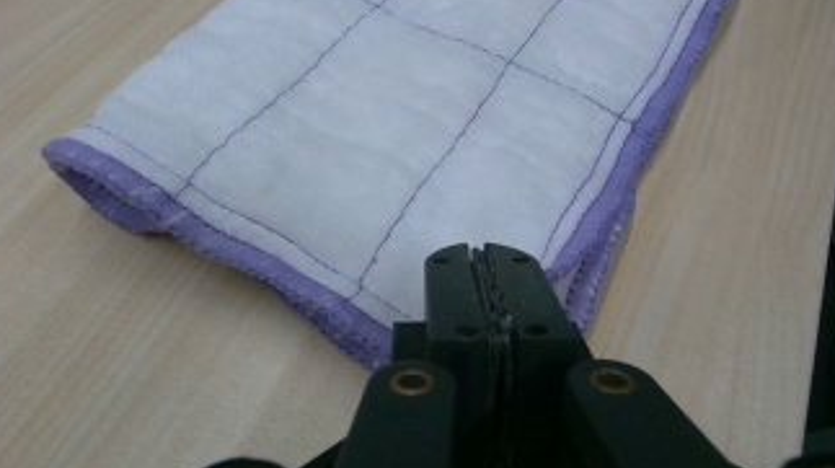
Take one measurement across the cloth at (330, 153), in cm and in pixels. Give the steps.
Real size ≈ 15.6 cm
Edge pixels: (45, 153), (650, 153)
Size in the image = 650 − 45 = 605 px
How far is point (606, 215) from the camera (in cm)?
14.4
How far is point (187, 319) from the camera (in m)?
0.13
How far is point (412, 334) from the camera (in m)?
0.09
